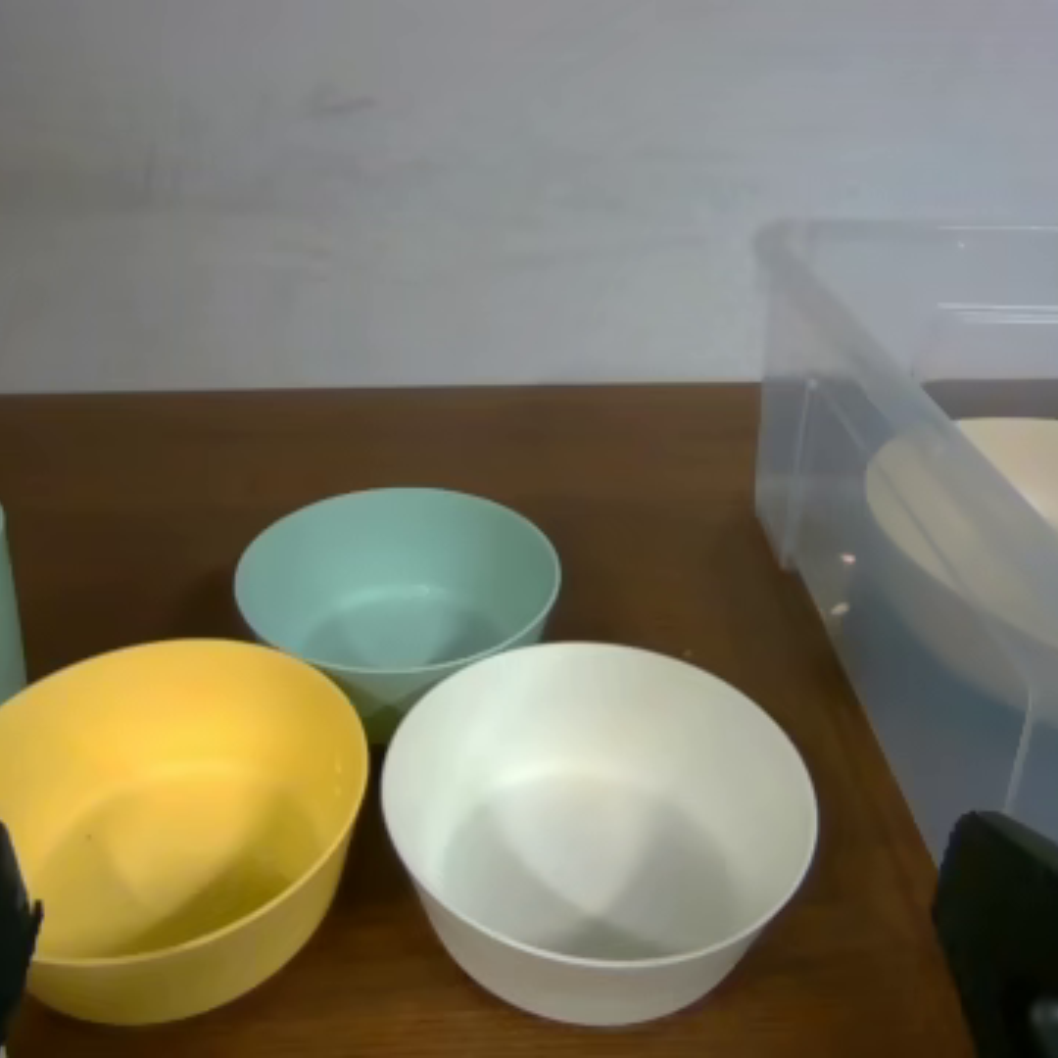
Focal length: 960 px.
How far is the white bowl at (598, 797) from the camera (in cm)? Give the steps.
Actual size ≈ 11.5 cm
Edge pixels: (465, 967), (708, 676)
Size in pixels = √((708 - 465)² + (967 - 676)²) = 379 px
Depth = focal length · actual size / size in pixels = 960 · 11.5 / 379 = 29.1 cm
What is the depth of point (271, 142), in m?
0.543
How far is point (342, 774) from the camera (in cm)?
28.8
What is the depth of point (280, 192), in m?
0.557
